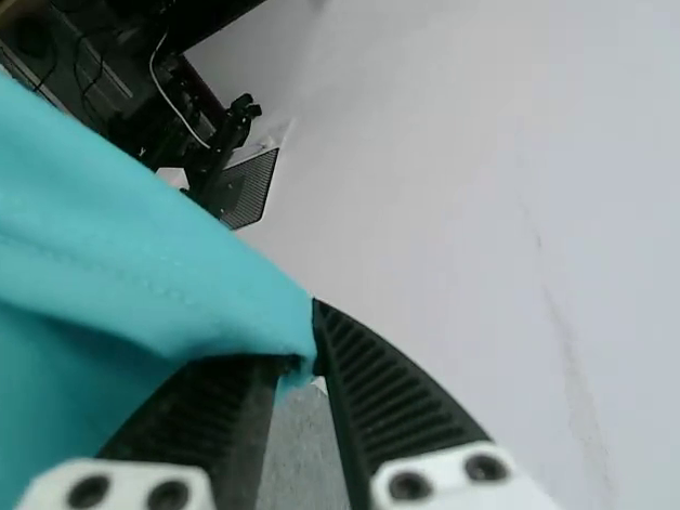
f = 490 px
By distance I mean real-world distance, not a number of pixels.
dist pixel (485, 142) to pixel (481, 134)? I get 1.9 cm.
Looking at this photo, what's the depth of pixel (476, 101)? That's 69.7 cm.
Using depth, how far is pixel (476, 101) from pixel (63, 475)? Around 71.2 cm, point to point.
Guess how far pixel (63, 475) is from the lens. Roughly 7.3 cm.
